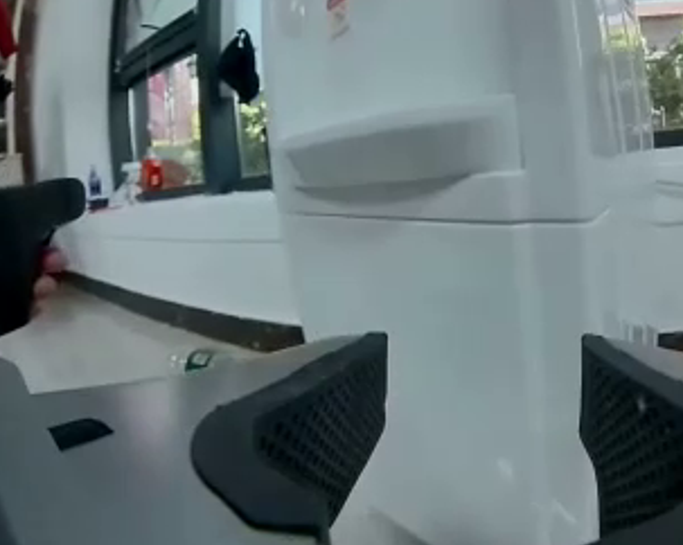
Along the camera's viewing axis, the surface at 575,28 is three inches out.
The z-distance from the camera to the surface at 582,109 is four inches.
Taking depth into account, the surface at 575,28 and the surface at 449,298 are six inches apart.
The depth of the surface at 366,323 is ten inches.
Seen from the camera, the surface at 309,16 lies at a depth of ten inches.
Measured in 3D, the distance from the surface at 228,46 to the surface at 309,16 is forty-three inches.
